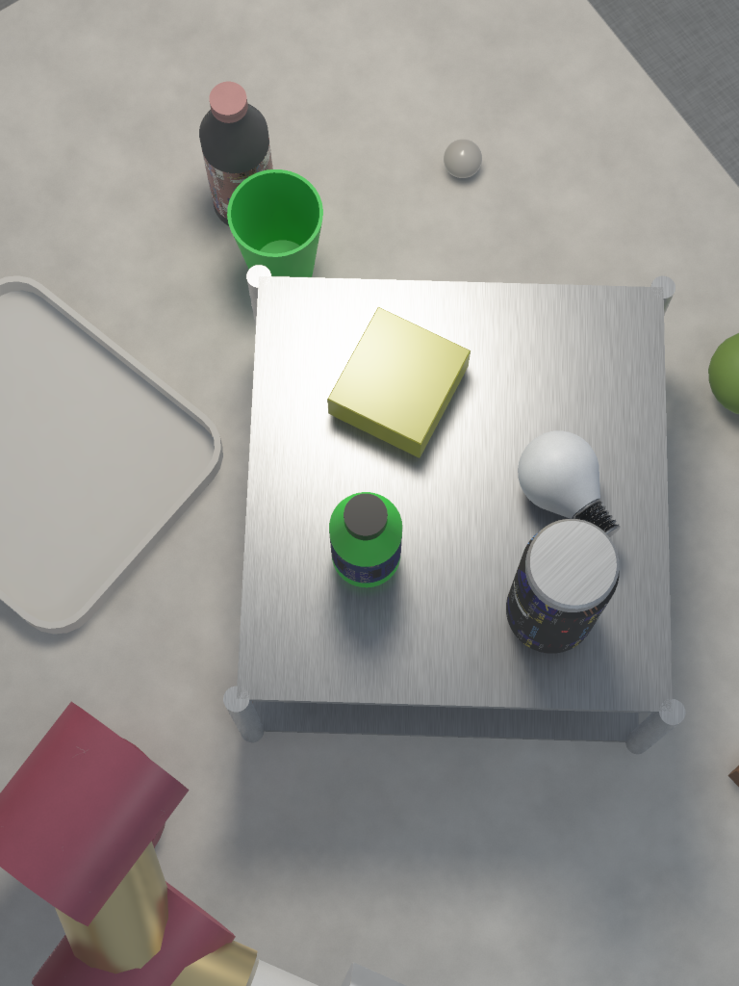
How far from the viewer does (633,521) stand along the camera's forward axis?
1233 millimetres

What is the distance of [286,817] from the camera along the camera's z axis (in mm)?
1336

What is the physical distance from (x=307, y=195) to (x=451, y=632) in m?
0.410

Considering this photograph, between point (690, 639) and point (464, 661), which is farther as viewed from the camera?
point (690, 639)

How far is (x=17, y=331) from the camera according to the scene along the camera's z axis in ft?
4.763

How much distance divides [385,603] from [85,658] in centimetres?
29.9

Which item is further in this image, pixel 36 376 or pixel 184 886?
pixel 36 376

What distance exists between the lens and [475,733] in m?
1.347

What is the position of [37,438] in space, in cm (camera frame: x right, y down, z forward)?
(-28.7, -4.7, 142.4)

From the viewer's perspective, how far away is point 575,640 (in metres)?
1.169

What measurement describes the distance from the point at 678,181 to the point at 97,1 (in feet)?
1.862

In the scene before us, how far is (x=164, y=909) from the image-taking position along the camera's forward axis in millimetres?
1000

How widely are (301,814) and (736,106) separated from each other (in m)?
1.579

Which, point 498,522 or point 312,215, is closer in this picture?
point 498,522

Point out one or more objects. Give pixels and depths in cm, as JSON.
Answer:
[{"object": "cup", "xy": [277, 222], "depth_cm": 144.8}, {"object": "box", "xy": [398, 381], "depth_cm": 122.8}]

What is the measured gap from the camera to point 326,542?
1229mm

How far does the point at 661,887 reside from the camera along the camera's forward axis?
1.320m

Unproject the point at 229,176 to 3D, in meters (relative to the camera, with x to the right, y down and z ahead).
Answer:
(-0.118, -0.265, 1.384)
